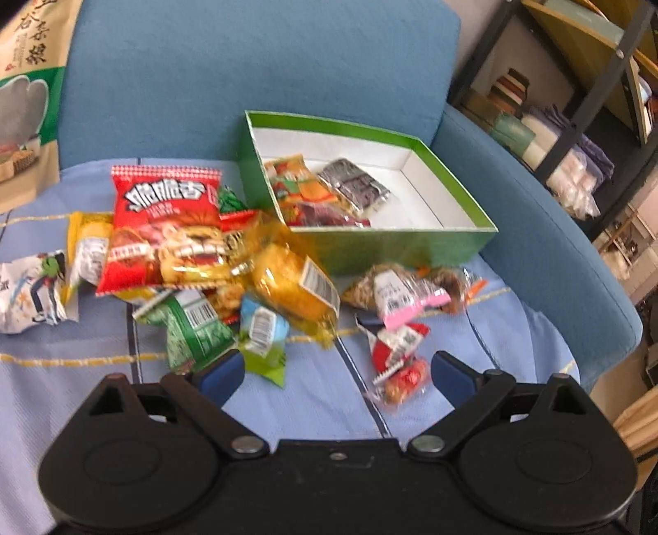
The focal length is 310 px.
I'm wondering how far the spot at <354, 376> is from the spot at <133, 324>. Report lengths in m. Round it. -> roughly 0.17 m
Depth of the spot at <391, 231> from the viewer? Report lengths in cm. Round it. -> Roughly 26 cm.
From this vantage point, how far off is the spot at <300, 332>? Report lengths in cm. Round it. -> The depth is 24 cm.
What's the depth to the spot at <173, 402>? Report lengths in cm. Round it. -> 7 cm.
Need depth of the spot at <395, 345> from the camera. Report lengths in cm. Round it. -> Around 22 cm.
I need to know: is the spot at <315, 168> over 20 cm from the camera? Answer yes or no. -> yes
